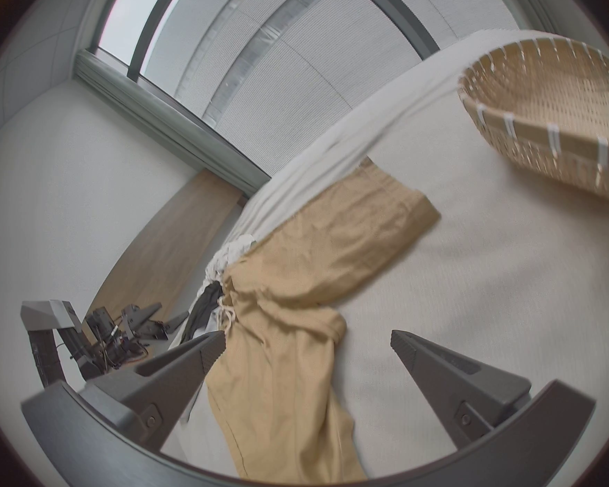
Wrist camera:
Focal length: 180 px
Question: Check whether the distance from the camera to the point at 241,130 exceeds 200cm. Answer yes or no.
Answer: no

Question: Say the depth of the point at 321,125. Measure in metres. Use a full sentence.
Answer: The distance from the camera to the point at 321,125 is 1.014m.

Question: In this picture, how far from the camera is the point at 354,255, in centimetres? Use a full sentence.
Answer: The point at 354,255 lies at roughly 19.8cm from the camera.

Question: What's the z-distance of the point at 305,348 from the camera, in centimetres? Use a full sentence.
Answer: Seen from the camera, the point at 305,348 lies at a depth of 16.0cm.

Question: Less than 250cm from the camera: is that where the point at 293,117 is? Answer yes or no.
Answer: yes

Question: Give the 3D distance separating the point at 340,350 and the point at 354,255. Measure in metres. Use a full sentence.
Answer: distance from the point at 340,350 to the point at 354,255 is roughly 0.102m

